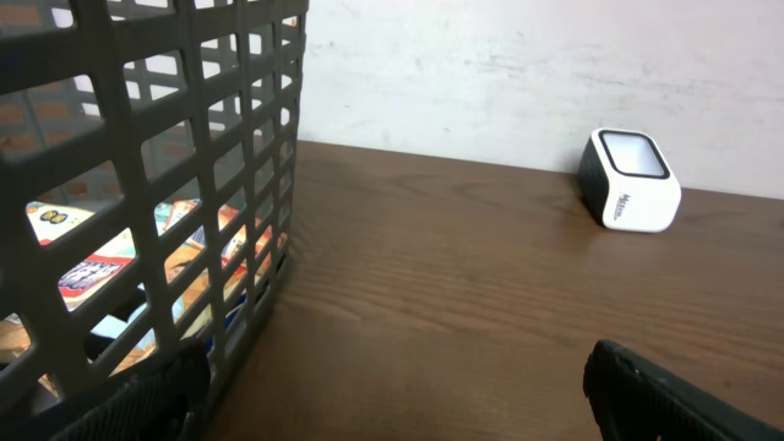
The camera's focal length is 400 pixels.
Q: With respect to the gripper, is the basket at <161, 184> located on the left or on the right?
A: left
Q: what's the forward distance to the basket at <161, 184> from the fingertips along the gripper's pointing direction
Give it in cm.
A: around 4.7 centimeters
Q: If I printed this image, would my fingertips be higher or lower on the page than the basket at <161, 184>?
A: lower
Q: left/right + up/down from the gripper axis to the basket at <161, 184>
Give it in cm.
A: 7.3 centimeters to the left and 2.8 centimeters up
